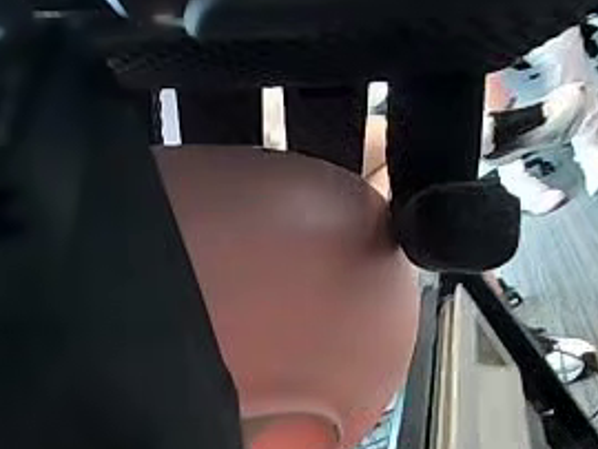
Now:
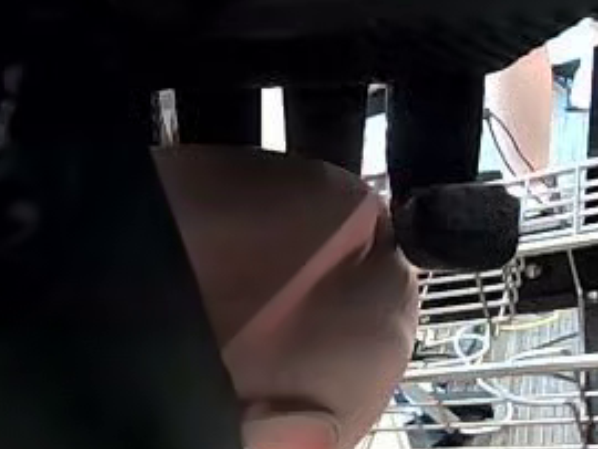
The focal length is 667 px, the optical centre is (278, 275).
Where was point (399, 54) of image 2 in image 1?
on the gripper
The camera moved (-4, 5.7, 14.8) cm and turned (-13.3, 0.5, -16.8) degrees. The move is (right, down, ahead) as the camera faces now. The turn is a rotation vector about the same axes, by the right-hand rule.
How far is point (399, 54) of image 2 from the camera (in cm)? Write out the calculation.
Match in image 1: it moves with the camera, so can't triangulate
Depth by eye ≈ 6.4 cm
